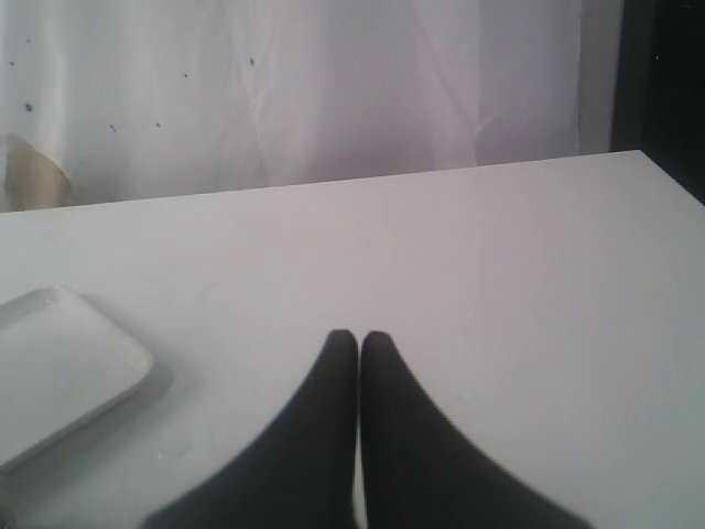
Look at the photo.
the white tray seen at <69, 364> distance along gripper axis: 11.6 in
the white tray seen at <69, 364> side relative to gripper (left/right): left
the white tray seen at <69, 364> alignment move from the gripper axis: 9.2 in to the left, 7.2 in down
